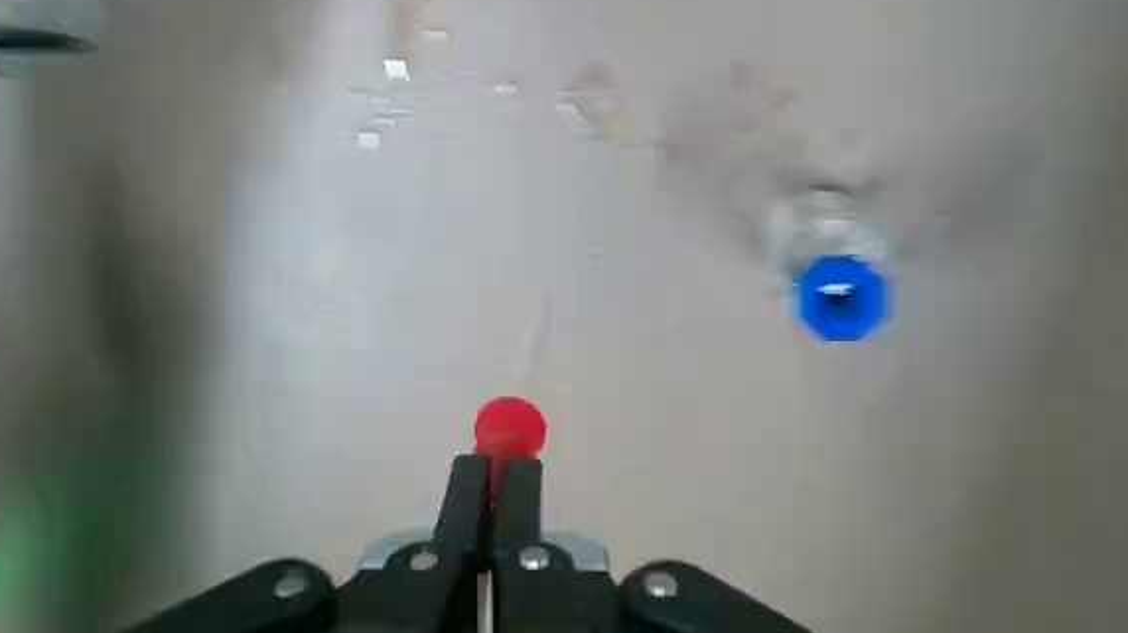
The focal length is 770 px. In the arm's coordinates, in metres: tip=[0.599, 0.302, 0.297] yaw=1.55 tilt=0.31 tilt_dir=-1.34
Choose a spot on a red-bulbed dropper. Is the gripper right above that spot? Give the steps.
Red-bulbed dropper: at (511, 426)
Going straight down, the gripper lands at: (684, 227)
Gap right in the picture: about -0.004 m
Gap up in the picture: about 0.007 m, after correcting for the viewing angle (in raw pixels, the point is below the landing spot)
Picture right, in the arm's axes = (cos(yaw), sin(yaw)) = (cos(1.55), sin(1.55)) = (0.021, 1.000)
Picture up, in the arm's axes = (-sin(yaw), cos(yaw)) = (-1.000, 0.021)
Move = gap right * picture right + gap up * picture up = -0.004 * (0.021, 1.000) + 0.007 * (-1.000, 0.021) = (-0.007, -0.004) m
Goal = tip + move = (0.599, 0.302) + (-0.007, -0.004) = (0.592, 0.298) m
Distance to move = sqrt((-0.007)^2 + (-0.004)^2) = 0.008 m
Lined up (within 0.02 m)? 0.008 < 0.02, so yes
